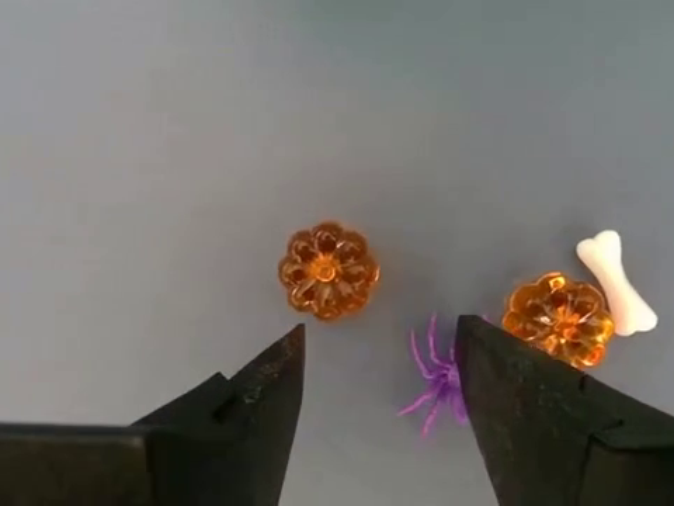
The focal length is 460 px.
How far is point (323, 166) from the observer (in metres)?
0.118

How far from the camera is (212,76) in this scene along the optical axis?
11.8 cm

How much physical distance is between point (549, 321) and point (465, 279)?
0.022 metres

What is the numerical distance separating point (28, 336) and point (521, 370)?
0.128 meters

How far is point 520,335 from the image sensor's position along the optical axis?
0.360 ft

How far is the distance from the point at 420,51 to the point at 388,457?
0.347 feet

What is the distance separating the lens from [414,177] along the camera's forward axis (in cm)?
11.6

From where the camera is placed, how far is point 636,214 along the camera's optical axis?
0.114 metres

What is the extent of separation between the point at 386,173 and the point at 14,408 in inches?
4.89

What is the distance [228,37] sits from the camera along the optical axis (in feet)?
0.385

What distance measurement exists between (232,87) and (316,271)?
0.053 m

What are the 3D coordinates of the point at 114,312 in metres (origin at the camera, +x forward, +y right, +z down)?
(0.124, -0.061, 0.016)

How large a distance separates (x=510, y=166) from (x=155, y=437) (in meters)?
0.105

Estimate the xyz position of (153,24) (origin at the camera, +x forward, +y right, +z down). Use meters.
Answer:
(0.118, -0.048, -0.060)

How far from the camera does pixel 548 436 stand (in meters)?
0.068

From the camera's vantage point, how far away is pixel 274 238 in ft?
0.392

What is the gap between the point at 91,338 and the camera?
12.4cm

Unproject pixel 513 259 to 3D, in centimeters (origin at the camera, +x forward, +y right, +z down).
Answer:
(11.6, 4.5, 0.2)
